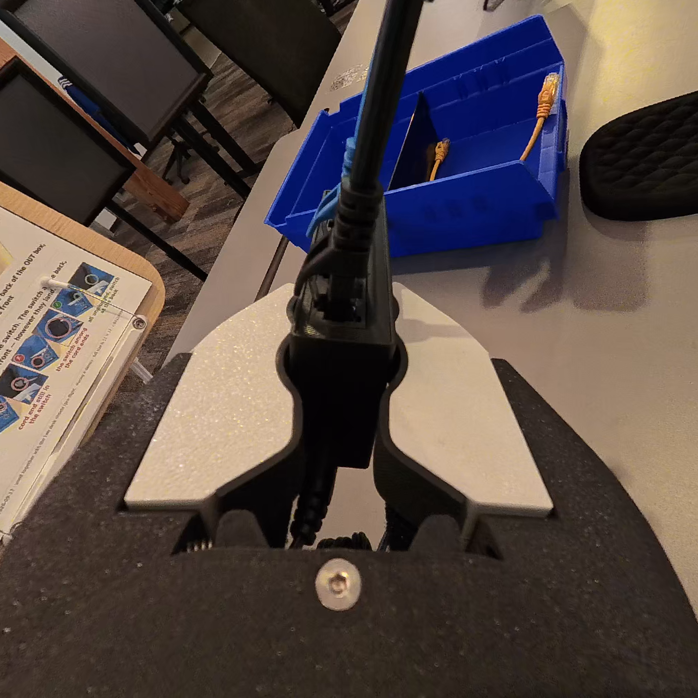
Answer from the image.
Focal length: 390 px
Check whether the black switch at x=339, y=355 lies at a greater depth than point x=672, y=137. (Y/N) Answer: N
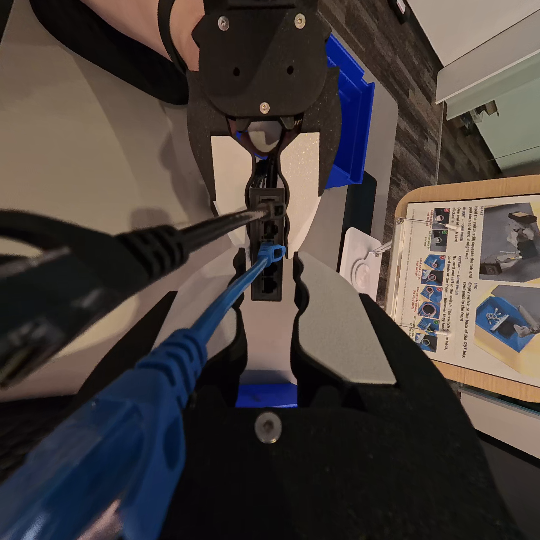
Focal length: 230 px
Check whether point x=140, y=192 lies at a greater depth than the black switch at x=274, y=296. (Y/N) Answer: Y
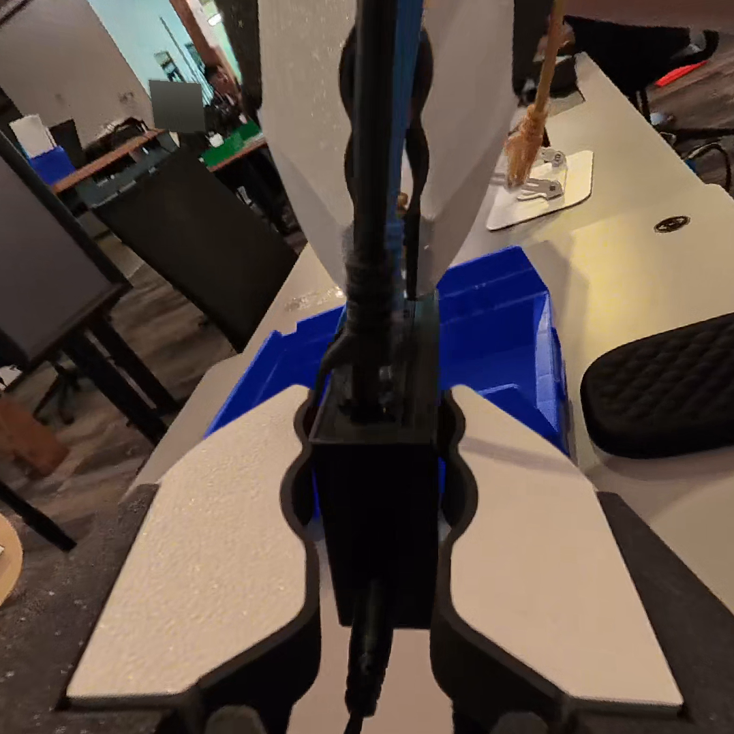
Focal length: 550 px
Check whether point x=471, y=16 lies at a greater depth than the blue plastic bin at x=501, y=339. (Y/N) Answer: N
